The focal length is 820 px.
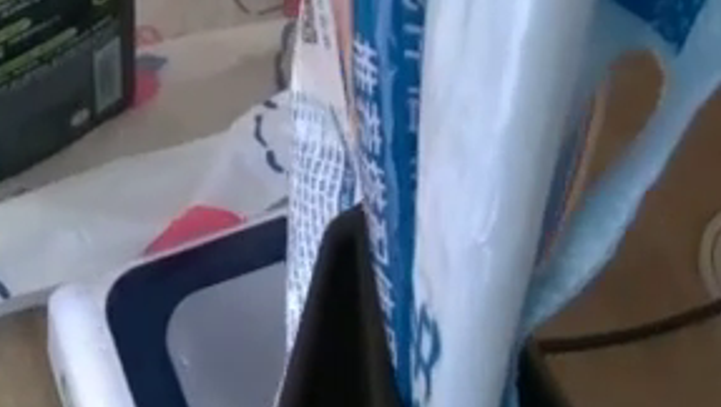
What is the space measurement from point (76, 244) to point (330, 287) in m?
0.12

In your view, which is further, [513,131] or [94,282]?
[94,282]

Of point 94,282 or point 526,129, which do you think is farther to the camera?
point 94,282

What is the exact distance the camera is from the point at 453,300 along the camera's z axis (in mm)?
69

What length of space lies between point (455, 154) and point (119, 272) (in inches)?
6.19

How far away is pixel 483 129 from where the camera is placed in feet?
0.21

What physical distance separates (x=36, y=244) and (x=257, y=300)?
0.06 m

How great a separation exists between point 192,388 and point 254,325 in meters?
0.02

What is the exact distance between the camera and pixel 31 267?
7.92 inches

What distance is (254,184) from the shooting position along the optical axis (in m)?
0.22

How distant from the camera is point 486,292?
2.63 inches

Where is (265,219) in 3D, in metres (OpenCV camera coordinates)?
(-0.026, 0.005, 0.222)

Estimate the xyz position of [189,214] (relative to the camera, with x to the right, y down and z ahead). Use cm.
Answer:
(-4.5, 0.3, 21.4)

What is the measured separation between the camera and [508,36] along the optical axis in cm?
5.9

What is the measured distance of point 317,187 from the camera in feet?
0.43

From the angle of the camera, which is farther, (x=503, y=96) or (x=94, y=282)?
(x=94, y=282)

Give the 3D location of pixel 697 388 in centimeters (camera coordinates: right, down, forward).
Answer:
(12.3, 6.8, 30.2)

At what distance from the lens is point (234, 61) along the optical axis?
0.963ft

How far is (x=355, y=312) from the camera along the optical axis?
9.7 cm

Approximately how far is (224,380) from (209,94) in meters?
0.12

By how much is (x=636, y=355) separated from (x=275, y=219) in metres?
0.15
